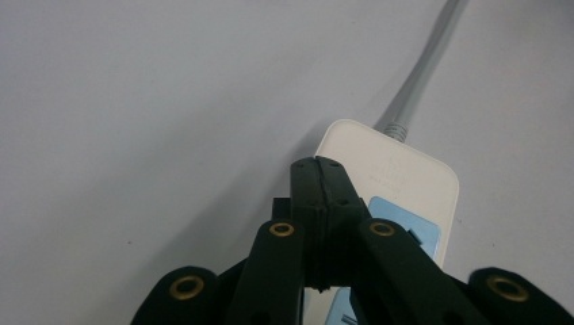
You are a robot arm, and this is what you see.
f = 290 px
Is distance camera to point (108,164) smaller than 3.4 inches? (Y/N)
N
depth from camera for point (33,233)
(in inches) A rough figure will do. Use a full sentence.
The depth of point (33,233) is 6 inches.
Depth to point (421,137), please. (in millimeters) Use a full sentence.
Looking through the camera, point (421,137) is about 187 millimeters away.
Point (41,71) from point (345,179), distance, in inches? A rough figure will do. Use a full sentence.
distance from point (41,71) to point (345,179) is roughly 8 inches
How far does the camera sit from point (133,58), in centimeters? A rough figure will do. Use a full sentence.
Seen from the camera, point (133,58) lies at a depth of 18 centimeters.
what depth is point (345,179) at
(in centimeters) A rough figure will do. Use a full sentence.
Point (345,179) sits 9 centimeters from the camera.
